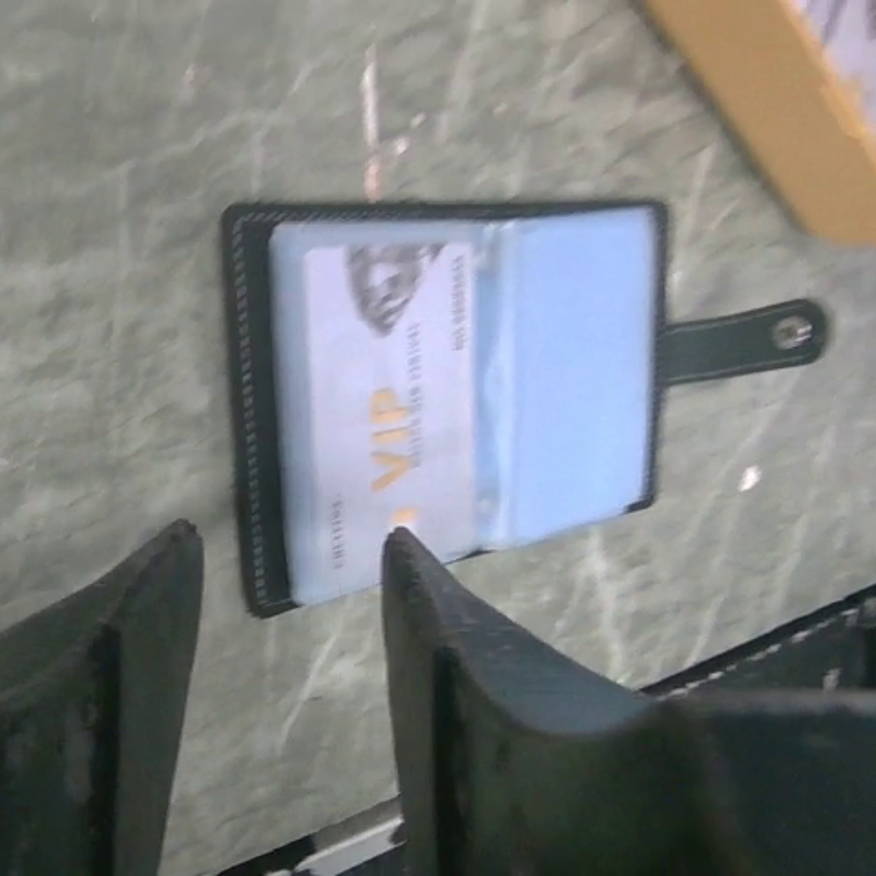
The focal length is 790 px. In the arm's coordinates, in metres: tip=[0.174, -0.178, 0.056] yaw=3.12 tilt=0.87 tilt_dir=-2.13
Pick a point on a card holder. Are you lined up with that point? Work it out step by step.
Card holder: pixel (457, 356)
Going straight down, the gripper lands at: (186, 481)
Error right in the picture ~ 0.074 m
Error up in the picture ~ 0.030 m
Picture right, in the arm's axes = (cos(yaw), sin(yaw)) = (cos(3.12), sin(3.12)) = (-1.000, 0.022)
Picture up, in the arm's axes = (-sin(yaw), cos(yaw)) = (-0.022, -1.000)
Move = error right * picture right + error up * picture up = 0.074 * (-1.000, 0.022) + 0.030 * (-0.022, -1.000) = (-0.075, -0.028) m
Target = tip + move = (0.174, -0.178) + (-0.075, -0.028) = (0.099, -0.206) m
Distance to move = sqrt((-0.075)**2 + (-0.028)**2) = 0.080 m
Lined up (within 0.02 m)? 0.080 >= 0.02, so no
